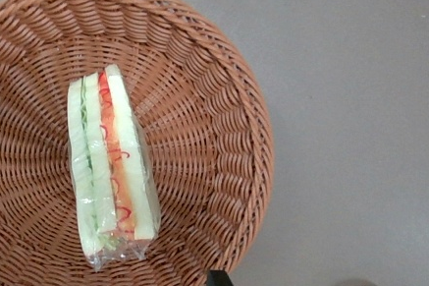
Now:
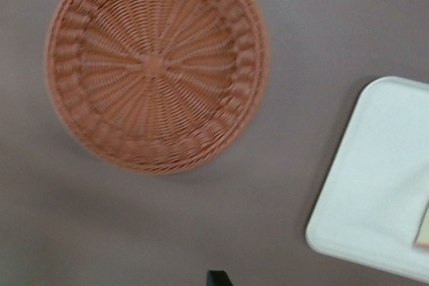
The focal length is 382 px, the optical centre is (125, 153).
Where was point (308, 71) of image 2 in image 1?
[294, 245]
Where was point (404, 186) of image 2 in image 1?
out of view
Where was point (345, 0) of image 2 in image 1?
[374, 176]
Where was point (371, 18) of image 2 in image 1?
[395, 211]
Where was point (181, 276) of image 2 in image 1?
out of view
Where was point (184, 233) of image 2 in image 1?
out of view
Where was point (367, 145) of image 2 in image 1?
out of view
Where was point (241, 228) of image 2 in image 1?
out of view
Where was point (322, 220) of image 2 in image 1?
out of view
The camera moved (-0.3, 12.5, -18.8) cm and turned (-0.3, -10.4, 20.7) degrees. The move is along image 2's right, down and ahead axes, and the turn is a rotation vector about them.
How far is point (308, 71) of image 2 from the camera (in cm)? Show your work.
Same point in image 1: (294, 245)
Lens distortion: small
With the camera's turn undone = (294, 245) rotated by (0.3, 10.4, -20.7) degrees = (409, 167)
Disparity in x = 409 - 308 = 101 px
Pixels from centre = 409 - 125 = 284 px
Depth = (focal length * move right - pixels from centre * move ahead) / disparity = (382 * (-0.3) - 284 * (-18.8)) / 101 = (-114.6 - (-5339.2)) / 101 = 5224.6 / 101 = 51.7 cm
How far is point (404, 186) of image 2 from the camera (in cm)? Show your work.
Same point in image 1: out of view, so can't triangulate
Estimated depth ≈ 53.7 cm
